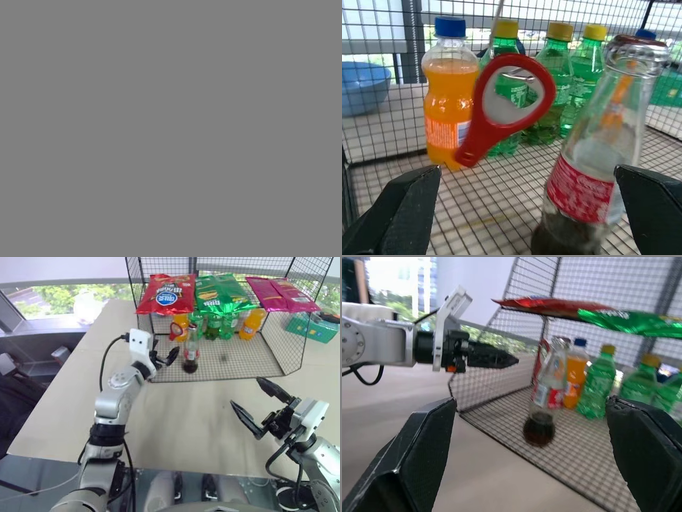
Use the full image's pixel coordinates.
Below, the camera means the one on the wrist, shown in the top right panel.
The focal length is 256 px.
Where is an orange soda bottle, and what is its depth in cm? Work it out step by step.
Position in the image: (447, 96)
Opposite edges: (447, 16), (455, 169)
Size in the image = sqrt((455 - 447)^2 + (169 - 16)^2) = 153 px
Real size ≈ 16.2 cm
Distance from the camera = focal length * real size / size in the image = 256 * 16.2 / 153 = 27.1 cm
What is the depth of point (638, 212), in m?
0.086
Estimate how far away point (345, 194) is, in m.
0.249
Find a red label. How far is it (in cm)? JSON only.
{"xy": [581, 191], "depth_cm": 15.4}
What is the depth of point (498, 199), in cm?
27.5
